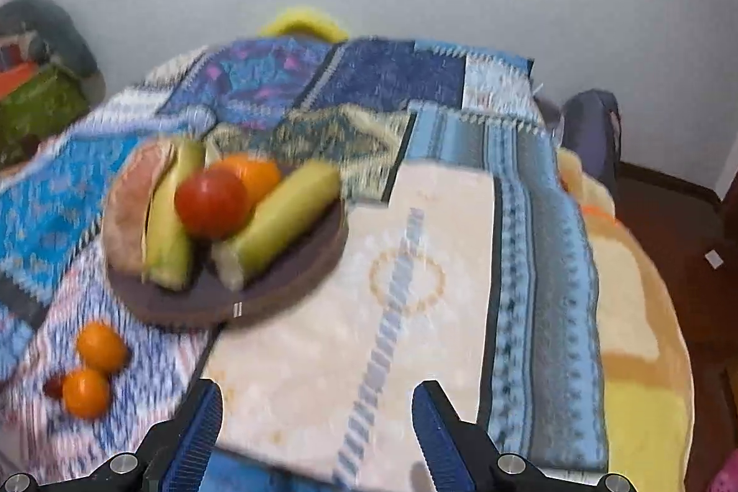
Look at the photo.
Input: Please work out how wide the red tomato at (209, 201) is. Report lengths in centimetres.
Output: Roughly 4.6 cm.
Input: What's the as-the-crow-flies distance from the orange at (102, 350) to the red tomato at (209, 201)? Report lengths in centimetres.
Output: About 11.7 cm, straight-line.
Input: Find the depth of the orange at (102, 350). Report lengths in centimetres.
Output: Approximately 21.9 cm.
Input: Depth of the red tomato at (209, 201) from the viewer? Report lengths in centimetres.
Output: Approximately 22.5 cm.
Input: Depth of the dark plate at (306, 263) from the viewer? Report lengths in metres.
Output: 0.251 m or so.
